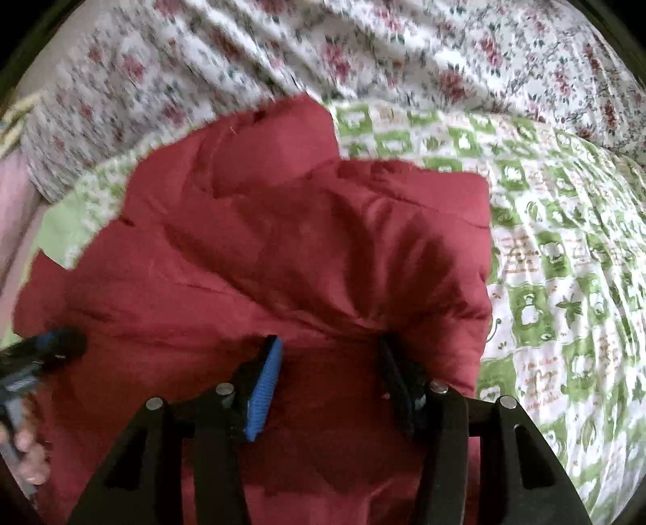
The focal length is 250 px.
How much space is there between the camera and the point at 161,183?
0.204 m

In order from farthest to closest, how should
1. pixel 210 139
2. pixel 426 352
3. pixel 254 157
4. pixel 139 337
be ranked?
pixel 210 139
pixel 254 157
pixel 139 337
pixel 426 352

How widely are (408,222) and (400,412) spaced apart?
0.247ft

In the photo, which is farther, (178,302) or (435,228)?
(178,302)

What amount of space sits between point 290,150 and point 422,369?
18.3cm

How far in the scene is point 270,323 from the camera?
12.5 centimetres

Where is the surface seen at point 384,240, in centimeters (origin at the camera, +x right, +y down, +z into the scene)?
(2.3, -1.5, 10.1)

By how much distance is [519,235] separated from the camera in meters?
0.154

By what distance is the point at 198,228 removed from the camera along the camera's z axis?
13.1 centimetres

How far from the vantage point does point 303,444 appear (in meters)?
0.084

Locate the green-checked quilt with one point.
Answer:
(565, 250)

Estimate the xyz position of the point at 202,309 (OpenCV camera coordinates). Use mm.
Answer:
(-69, 18, 125)

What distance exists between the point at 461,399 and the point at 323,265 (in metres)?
0.079

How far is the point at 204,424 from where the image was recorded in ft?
0.185

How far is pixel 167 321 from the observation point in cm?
11.9

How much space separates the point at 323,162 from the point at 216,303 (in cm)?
14.6

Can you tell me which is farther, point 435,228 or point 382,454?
point 435,228

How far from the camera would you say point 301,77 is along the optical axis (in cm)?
22.8
